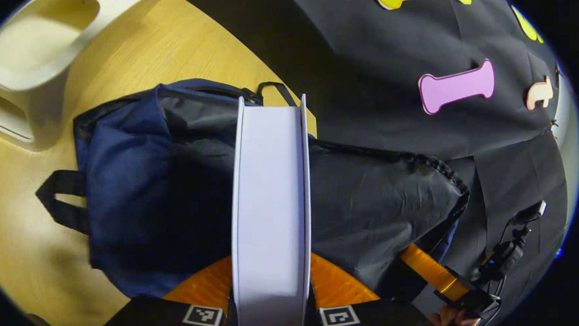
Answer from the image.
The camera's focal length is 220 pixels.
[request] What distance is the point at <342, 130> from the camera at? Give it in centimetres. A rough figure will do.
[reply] 68 cm
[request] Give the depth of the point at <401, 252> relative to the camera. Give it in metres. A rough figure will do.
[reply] 0.18 m
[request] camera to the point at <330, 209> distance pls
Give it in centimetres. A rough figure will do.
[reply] 19 cm
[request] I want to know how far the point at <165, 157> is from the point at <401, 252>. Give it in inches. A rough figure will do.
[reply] 11 in
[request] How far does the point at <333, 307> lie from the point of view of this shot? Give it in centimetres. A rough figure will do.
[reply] 7 cm
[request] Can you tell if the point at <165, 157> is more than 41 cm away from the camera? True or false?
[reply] false
